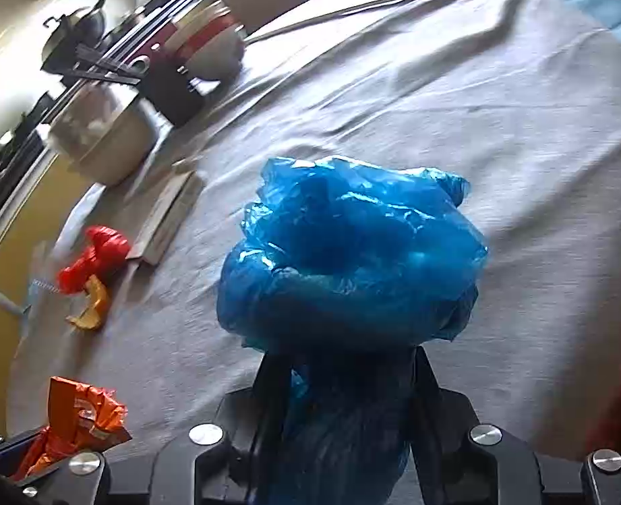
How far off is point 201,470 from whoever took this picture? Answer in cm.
7.0 cm.
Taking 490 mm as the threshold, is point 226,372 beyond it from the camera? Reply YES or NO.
NO.
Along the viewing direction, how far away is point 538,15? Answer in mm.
246 mm.
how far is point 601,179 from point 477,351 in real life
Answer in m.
0.098 m.
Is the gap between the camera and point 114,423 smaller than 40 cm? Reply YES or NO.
YES.
